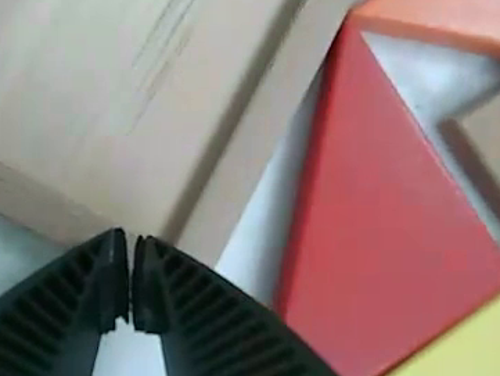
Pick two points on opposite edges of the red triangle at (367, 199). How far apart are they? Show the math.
Real span ≈ 3.9 cm
Opposite edges: (286, 252), (436, 154)
Apparent span = √((436 - 286)² + (252 - 154)²) = 179 px
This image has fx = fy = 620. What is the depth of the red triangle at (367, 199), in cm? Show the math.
Depth = focal length · real span / apparent span = 620 · 3.9 / 179 = 13.5 cm
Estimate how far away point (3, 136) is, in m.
0.130
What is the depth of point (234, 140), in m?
0.131
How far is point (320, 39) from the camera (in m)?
0.133
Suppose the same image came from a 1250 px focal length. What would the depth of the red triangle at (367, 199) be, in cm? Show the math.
Depth = focal length · real span / apparent span = 1250 · 3.9 / 179 = 27.2 cm
